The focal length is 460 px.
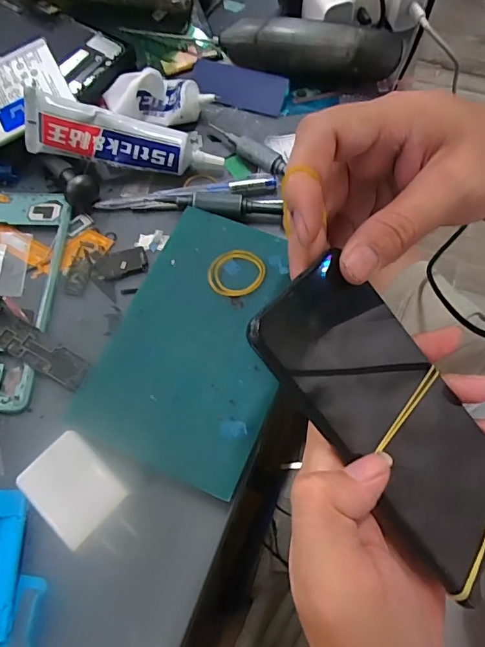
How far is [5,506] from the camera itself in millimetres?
253

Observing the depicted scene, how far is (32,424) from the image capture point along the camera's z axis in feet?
0.92

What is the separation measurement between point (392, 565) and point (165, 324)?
0.18 meters

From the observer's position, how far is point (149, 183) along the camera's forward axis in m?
0.36

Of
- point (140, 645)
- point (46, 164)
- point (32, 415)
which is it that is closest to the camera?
point (140, 645)

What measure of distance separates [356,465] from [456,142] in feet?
0.50

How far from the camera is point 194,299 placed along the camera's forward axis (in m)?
0.29

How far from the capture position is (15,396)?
28.5cm

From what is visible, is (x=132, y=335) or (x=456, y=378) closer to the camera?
(x=456, y=378)

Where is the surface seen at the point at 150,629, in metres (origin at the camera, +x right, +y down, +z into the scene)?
(-0.047, 0.157, 0.237)

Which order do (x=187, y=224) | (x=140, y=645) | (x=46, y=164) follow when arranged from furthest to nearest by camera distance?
(x=46, y=164) → (x=187, y=224) → (x=140, y=645)

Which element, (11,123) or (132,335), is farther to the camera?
(11,123)

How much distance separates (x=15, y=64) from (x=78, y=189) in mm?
112

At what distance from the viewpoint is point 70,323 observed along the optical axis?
306mm

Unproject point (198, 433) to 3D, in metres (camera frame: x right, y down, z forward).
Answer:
(-0.024, 0.062, 0.260)

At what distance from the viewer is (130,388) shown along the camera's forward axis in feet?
0.90

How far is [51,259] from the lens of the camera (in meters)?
0.33

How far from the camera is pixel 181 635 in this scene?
238 mm

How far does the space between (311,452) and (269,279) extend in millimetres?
130

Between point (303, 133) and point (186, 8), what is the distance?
10.82 inches

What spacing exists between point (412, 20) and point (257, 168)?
207 mm

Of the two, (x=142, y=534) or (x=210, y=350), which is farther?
(x=210, y=350)

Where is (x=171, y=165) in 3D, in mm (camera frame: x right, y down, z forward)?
(-52, -115, 339)
